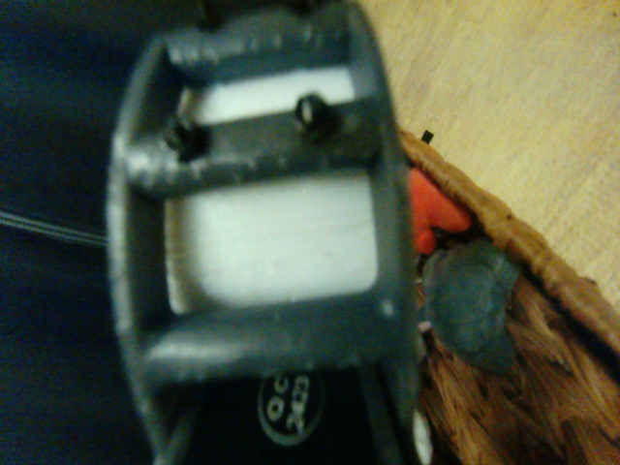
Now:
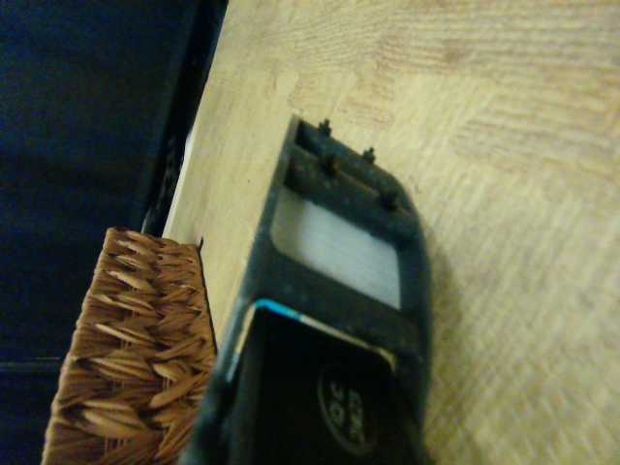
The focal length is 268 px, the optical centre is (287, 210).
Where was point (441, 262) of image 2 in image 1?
moved
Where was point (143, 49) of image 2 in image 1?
out of view
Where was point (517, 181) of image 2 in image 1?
out of view
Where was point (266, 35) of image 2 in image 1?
out of view
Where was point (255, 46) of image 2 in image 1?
out of view
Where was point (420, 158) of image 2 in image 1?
out of view
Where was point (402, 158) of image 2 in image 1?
out of view
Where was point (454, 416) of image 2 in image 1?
moved
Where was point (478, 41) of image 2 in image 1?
out of view
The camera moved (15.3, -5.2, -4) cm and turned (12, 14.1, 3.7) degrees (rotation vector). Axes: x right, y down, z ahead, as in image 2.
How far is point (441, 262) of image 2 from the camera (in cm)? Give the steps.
Match in image 1: it moved, so can't triangulate
Estimated depth ≈ 7.1 cm
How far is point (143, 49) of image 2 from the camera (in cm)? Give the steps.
Match in image 1: out of view, so can't triangulate
Estimated depth ≈ 48.4 cm
